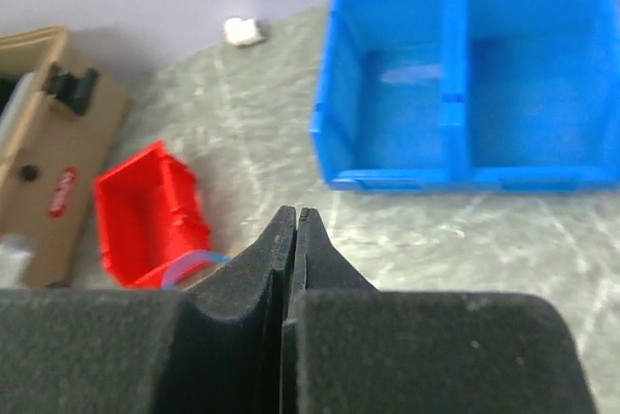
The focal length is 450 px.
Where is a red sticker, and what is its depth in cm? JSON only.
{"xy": [59, 197], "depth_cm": 66.6}
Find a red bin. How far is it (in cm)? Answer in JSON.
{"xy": [152, 225], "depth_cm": 66.7}
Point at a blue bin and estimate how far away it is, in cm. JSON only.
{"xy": [477, 96], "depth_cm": 56.2}
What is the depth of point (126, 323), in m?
0.032
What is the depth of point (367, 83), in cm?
63.1
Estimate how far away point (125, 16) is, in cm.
73.0
